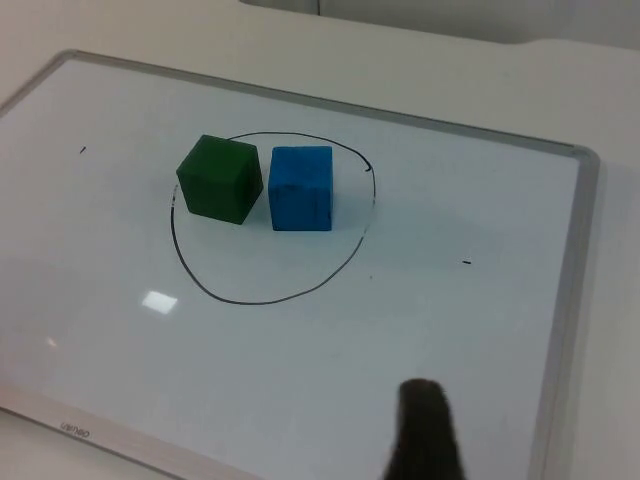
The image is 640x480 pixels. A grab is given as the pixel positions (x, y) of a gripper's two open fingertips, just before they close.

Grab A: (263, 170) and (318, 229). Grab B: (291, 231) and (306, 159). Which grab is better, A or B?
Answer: B

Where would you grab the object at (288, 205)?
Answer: [[260, 193], [345, 194]]

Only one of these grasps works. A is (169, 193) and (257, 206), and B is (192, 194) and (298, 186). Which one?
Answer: A

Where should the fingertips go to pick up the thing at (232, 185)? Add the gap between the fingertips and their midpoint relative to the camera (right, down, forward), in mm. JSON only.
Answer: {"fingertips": [[194, 216], [266, 162]], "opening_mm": 86, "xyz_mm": [-73, -59, 518]}

